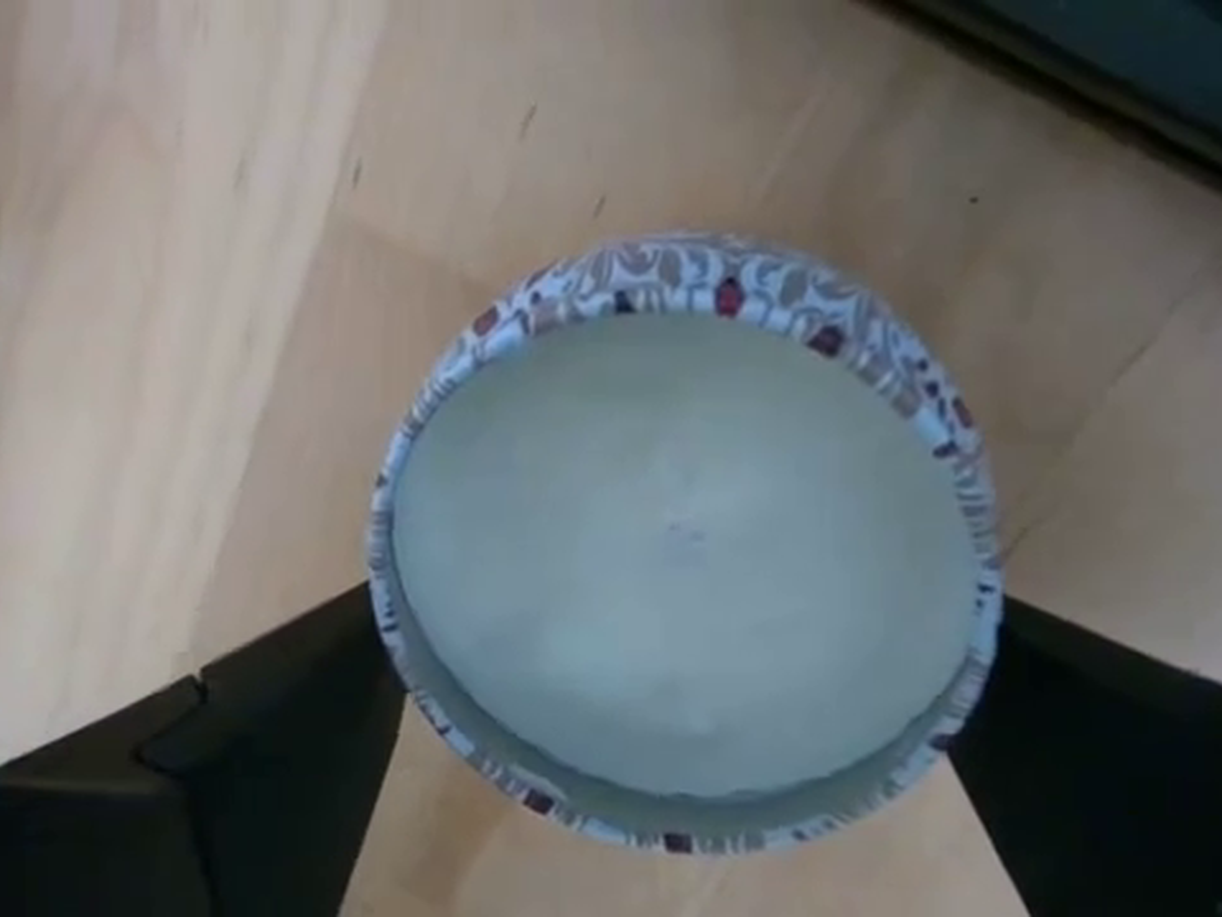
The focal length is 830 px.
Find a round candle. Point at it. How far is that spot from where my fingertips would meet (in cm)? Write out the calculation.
Where the fingertips would meet: pixel (660, 603), depth ~ 10.9 cm
Round candle: pixel (683, 546), depth ~ 8.6 cm
Forward = object depth - fingertip depth = 8.6 - 10.9 = -2.3 cm
Right of the fingertips ~ 0.0 cm
Down from the fingertips ~ -1.0 cm
Total distance = sqrt(forward**2 + right**2 + down**2) = sqrt((-2.3)**2 + 0.0**2 + (-1.0)**2) = 2.5 cm
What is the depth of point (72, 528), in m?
0.130
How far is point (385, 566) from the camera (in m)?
0.085
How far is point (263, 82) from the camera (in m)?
0.101
